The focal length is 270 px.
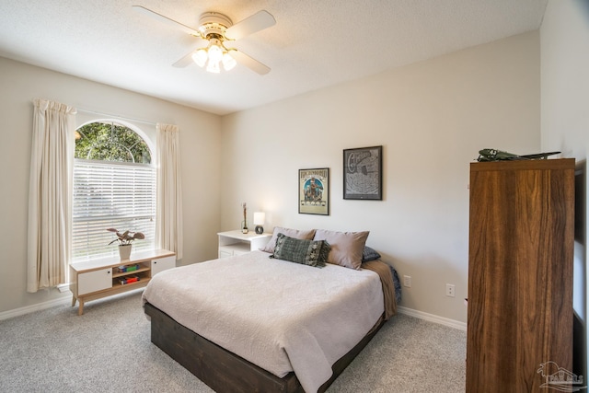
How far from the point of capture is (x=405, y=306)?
9.76 feet

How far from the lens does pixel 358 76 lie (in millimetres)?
3221

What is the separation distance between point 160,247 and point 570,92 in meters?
4.54

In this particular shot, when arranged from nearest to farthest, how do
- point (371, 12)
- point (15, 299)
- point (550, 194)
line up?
point (550, 194) < point (371, 12) < point (15, 299)

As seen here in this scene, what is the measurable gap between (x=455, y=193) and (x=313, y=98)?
2149 mm

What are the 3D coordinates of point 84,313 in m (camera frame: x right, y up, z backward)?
(-2.34, -1.30, -2.96)

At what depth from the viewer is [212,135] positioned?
480cm

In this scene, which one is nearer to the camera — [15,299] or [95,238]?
[15,299]

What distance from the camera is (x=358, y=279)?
7.77ft

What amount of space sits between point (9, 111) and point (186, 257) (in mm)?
2773

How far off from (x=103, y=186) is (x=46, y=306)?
152 cm

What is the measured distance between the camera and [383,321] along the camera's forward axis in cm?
259

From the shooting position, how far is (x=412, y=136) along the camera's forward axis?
2.89 metres

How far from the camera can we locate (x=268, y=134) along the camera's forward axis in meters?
4.23

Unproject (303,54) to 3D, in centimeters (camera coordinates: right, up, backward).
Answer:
(9, 143, -270)

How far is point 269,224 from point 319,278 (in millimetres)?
1959

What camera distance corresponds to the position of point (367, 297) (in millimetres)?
2277

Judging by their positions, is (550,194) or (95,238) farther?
(95,238)

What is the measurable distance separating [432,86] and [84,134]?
13.8 feet

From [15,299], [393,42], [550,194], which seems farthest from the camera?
[15,299]

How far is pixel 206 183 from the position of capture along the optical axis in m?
4.73

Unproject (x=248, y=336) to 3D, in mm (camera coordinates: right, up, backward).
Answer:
(-273, -839, -1600)

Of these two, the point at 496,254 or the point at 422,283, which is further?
the point at 422,283
